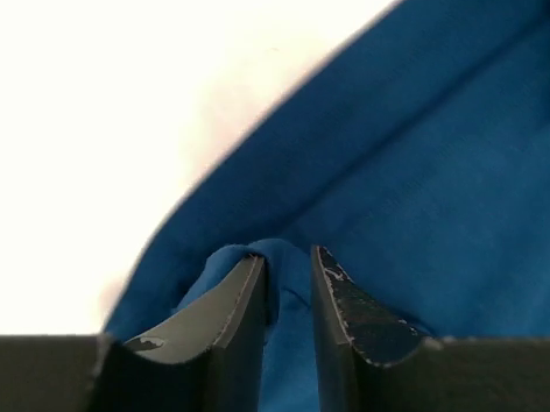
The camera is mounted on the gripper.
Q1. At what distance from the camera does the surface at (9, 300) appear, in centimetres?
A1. About 22.7 centimetres

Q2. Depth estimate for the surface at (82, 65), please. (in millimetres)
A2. About 208 millimetres

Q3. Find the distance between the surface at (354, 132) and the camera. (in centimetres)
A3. About 21.1 centimetres

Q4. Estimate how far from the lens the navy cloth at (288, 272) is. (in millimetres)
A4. About 201 millimetres

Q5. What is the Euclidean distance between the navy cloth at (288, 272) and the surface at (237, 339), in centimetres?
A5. About 11.0 centimetres

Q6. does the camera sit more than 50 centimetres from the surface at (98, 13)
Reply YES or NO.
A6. NO

